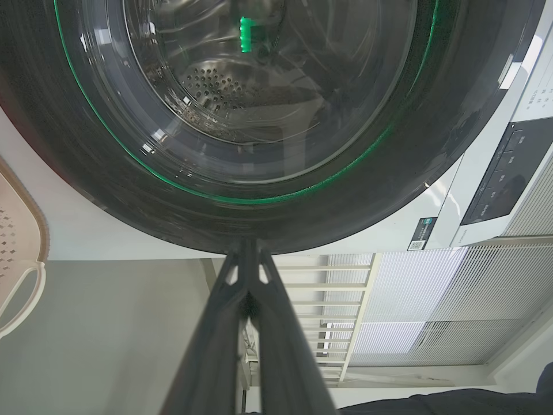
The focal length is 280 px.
What is the depth value of point x=58, y=377?

52.9 cm

From this vantage point, how far off is point x=66, y=98?

24.8 cm

What's the z-distance of the door at x=52, y=115 from the camera?

25.0 cm

what depth is the basket at x=17, y=230 at

36.1 cm

How far does point x=334, y=217 lie from the point of view of this shot?

34.1 cm

what depth is point x=539, y=134 at

32.8 cm

how far away is point x=487, y=226 from the camera in this shot

42.0 cm

